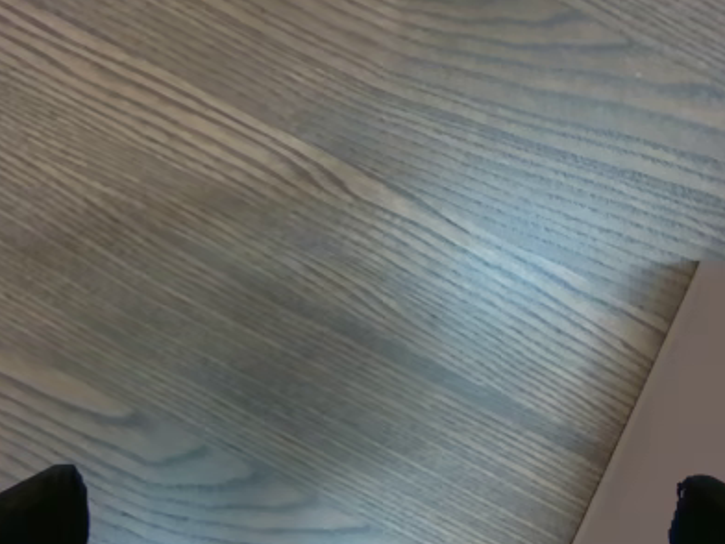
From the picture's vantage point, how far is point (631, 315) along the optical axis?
30.3cm

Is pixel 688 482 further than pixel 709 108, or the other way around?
pixel 709 108

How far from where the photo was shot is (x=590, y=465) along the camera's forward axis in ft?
1.00

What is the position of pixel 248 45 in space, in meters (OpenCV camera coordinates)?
(-0.057, -0.114, 0.306)

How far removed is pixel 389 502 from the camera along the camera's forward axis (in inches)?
12.12

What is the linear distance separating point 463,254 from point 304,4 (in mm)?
149

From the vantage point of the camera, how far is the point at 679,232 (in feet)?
0.99

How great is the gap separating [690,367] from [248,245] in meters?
0.22

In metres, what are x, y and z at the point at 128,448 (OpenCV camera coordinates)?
(-0.120, 0.091, 0.310)

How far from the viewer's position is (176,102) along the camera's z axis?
307mm

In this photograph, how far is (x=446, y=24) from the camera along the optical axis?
30.3 centimetres

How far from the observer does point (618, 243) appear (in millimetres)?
303

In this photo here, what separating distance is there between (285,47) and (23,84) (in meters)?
0.13

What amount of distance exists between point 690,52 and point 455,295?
17.3 centimetres

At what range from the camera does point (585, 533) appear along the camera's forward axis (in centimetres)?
30.1

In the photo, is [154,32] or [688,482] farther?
[154,32]

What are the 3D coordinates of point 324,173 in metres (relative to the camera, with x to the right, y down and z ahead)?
(-0.019, -0.050, 0.306)

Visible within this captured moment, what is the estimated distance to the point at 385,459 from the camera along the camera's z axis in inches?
12.10

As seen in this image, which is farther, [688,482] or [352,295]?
[352,295]

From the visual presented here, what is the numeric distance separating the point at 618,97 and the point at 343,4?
147 millimetres

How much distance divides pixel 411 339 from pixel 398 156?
0.305ft
